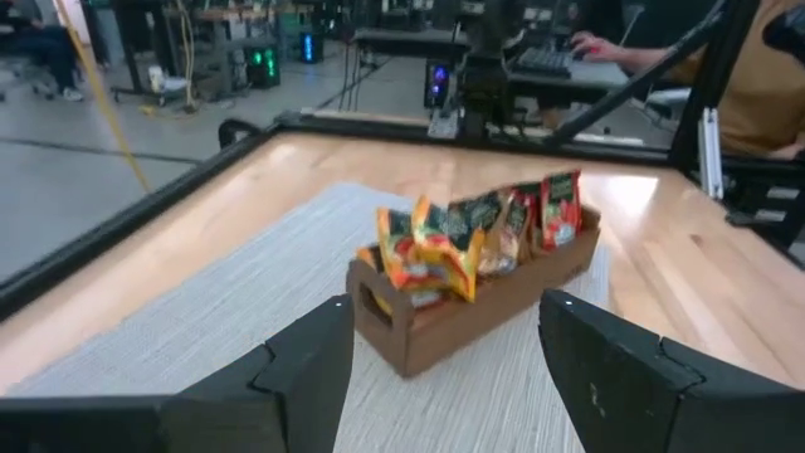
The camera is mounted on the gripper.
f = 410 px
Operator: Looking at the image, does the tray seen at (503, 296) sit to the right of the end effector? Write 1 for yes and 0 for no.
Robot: 1
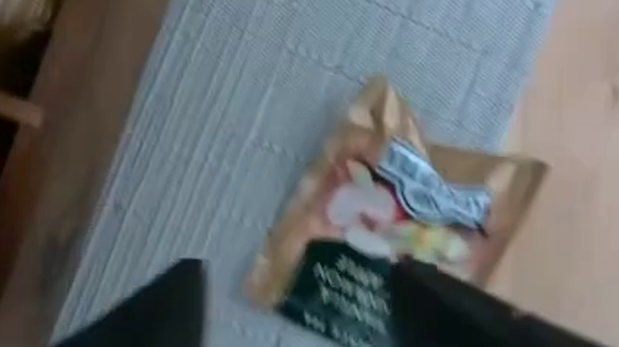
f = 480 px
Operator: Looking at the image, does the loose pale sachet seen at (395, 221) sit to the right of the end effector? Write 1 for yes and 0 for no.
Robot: 1
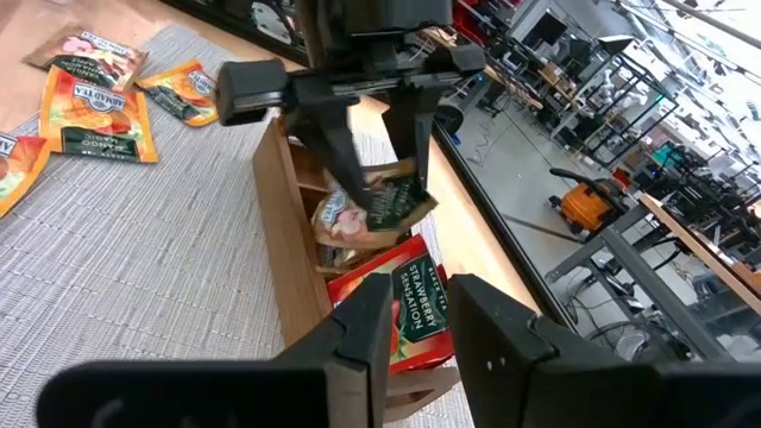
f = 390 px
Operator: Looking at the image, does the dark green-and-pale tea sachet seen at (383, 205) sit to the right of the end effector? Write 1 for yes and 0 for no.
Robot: 0
